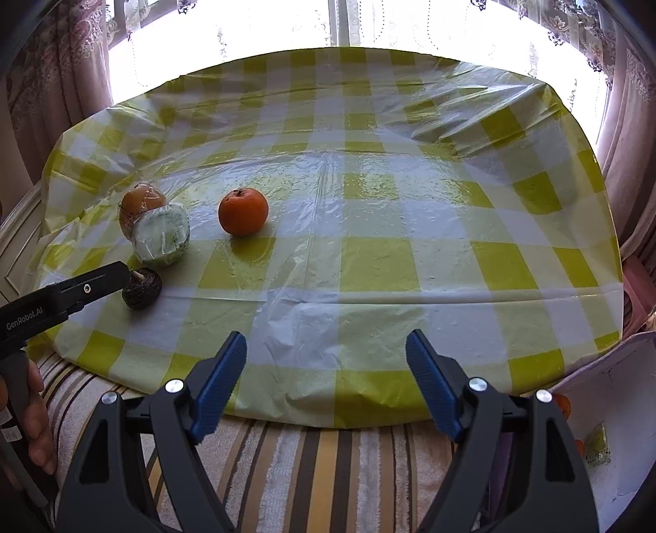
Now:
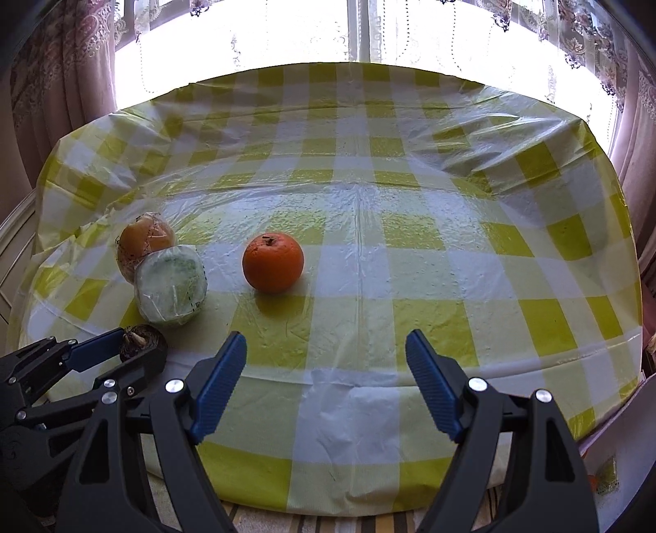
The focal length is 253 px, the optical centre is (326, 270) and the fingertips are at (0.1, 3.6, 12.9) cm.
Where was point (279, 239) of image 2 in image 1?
[246, 191]
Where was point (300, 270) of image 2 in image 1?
[265, 217]
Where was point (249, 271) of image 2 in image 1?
[223, 218]
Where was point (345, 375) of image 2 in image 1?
[293, 292]
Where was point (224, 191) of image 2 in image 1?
[211, 166]
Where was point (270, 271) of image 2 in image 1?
[239, 217]
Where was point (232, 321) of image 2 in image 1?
[209, 260]
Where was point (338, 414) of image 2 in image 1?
[283, 323]
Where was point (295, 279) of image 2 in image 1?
[261, 223]
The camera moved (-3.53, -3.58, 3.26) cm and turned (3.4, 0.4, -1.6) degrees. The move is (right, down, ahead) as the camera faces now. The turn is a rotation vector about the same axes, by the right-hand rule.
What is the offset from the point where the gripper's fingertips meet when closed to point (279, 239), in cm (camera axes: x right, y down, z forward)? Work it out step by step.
In image 1: (246, 191)
Lens distortion: too large to triangulate
Depth by eye ≈ 17.3 cm
Right of the camera = (x - centre x) · depth / focal length = (279 - 326) · 17.3 / 253 = -3.2 cm
Down from the camera = (y - centre y) · depth / focal length = (239 - 270) · 17.3 / 253 = -2.1 cm
Offset = (right, down, depth) - fingertips = (-3.2, -2.1, 17.3) - (0.1, 3.6, 12.9) = (-3.3, -5.7, 4.4) cm
Is that point where the fingertips would close? no
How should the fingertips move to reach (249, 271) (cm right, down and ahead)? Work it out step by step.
In image 1: (223, 218)
Lens distortion: too large to triangulate
Depth by eye ≈ 17.0 cm
Right of the camera ≈ -5.4 cm
Down from the camera ≈ 0.1 cm
Offset = (right, down, depth) - fingertips = (-5.4, 0.1, 17.0) - (0.1, 3.6, 12.9) = (-5.5, -3.5, 4.1) cm
Is that point where the fingertips would close? no
